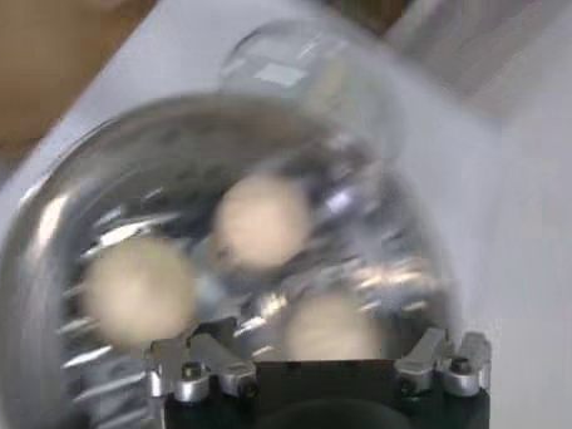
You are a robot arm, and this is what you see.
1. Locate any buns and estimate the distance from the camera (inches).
(x=262, y=221), 13.3 inches
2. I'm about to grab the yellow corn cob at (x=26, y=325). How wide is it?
no yellow corn cob in view
